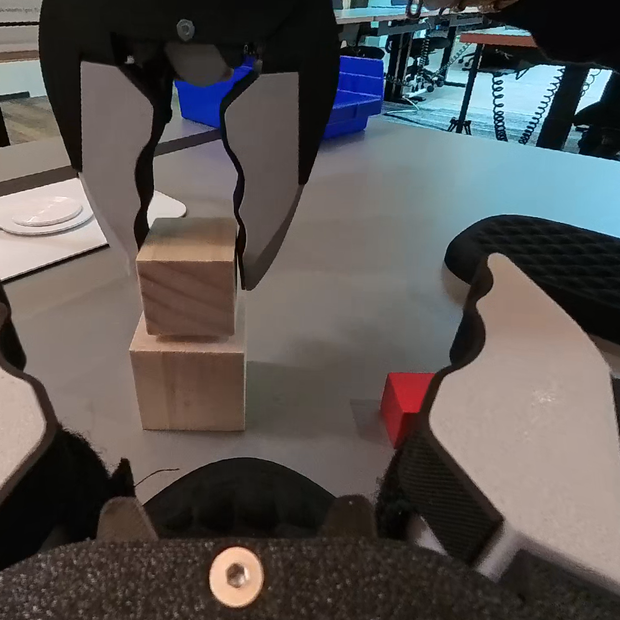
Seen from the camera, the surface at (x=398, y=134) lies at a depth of 27.8in.
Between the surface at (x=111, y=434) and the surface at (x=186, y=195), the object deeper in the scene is the surface at (x=186, y=195).
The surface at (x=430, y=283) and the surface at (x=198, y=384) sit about 8.2in from each other.
